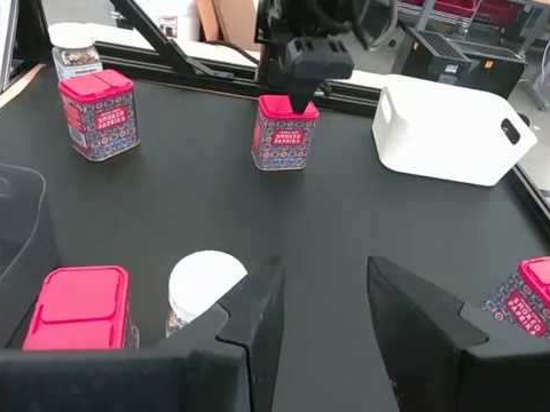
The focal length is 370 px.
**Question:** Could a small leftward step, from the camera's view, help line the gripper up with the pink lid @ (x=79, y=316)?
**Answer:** Yes.

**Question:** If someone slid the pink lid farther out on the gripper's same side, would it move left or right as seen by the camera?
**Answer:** Left.

